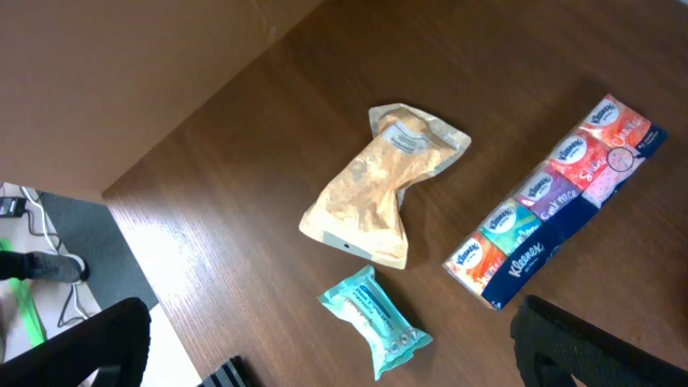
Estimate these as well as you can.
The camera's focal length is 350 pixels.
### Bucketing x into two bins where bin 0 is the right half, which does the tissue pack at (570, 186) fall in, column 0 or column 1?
column 0

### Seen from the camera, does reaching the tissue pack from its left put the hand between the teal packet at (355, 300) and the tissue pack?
yes

